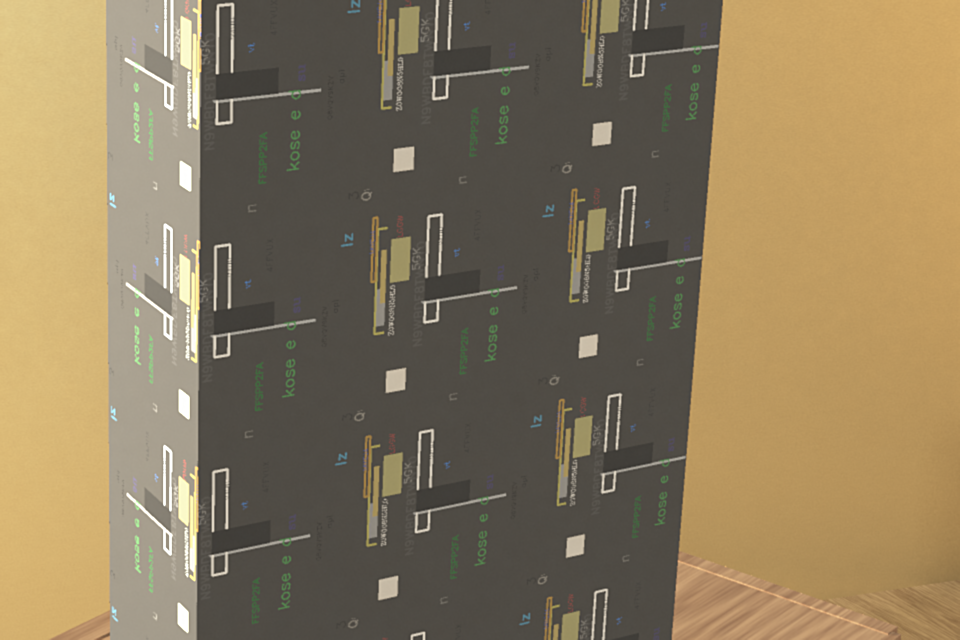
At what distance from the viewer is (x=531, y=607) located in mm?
785

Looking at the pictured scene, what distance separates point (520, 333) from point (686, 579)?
0.25 meters

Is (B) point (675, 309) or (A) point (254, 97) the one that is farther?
(B) point (675, 309)

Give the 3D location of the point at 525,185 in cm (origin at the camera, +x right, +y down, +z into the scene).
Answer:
(1.3, -3.9, 73.1)

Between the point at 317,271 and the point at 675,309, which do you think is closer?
the point at 317,271

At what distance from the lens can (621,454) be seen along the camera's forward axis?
78.4 cm

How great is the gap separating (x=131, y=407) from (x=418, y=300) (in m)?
0.09

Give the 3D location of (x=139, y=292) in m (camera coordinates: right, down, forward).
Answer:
(-0.097, -0.008, 0.722)

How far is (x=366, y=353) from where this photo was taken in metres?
0.72

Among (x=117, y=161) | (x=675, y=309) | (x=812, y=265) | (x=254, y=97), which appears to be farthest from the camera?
(x=812, y=265)

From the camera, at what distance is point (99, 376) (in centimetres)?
370.5

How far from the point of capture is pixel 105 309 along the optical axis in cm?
367.2

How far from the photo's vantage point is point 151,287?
2.342 ft

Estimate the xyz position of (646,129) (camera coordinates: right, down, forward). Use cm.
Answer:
(4.9, -5.6, 74.8)

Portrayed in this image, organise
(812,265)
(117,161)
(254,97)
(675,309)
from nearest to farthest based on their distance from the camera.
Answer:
(254,97) < (117,161) < (675,309) < (812,265)

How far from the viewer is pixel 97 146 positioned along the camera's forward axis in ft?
11.75

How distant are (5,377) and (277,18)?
304.9cm

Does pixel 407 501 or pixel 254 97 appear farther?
pixel 407 501

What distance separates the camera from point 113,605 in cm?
77.6

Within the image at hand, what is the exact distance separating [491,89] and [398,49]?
0.03 m

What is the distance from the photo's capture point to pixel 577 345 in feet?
2.50

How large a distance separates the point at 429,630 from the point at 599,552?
0.205 ft

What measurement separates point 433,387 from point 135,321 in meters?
0.09
